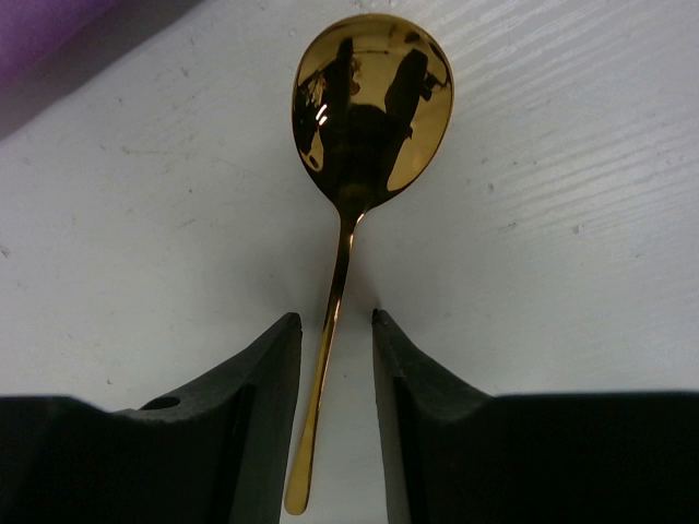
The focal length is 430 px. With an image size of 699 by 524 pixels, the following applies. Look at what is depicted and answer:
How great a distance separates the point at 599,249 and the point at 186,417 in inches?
5.00

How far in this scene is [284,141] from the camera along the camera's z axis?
0.412 ft

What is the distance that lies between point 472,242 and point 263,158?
0.069m

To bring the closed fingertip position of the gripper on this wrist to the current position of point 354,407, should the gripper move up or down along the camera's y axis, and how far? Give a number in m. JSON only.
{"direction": "down", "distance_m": 0.038}

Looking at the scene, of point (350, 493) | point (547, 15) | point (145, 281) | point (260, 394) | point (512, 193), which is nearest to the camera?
point (260, 394)

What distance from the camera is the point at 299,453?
0.608 ft

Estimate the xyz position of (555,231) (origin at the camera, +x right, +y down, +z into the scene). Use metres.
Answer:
(0.063, -0.010, 0.132)

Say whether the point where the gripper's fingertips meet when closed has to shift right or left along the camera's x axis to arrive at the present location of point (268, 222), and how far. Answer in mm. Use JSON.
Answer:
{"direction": "left", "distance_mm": 21}

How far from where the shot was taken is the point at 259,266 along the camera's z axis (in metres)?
0.146

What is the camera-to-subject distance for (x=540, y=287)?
0.464 ft

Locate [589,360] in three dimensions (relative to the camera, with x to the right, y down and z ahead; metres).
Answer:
(0.085, 0.034, 0.153)

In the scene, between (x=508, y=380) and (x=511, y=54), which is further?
(x=508, y=380)

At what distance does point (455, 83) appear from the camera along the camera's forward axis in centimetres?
11.5

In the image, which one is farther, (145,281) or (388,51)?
(145,281)

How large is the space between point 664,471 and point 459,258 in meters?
0.111

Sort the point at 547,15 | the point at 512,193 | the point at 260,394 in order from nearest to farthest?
the point at 260,394, the point at 547,15, the point at 512,193

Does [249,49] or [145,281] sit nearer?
[249,49]

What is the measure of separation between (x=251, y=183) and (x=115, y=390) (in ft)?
0.369

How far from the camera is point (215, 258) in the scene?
145mm

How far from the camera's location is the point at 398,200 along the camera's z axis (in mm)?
131

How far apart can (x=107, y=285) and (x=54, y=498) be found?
140 mm

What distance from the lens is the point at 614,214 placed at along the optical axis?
0.128 m

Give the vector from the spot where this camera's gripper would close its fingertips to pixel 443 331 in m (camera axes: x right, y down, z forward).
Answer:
(0.038, 0.004, 0.003)

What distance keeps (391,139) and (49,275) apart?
0.131 meters

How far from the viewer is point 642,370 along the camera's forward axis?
0.504ft

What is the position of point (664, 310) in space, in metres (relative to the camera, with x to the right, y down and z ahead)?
(0.104, 0.015, 0.142)

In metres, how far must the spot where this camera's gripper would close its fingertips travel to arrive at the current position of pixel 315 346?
0.017
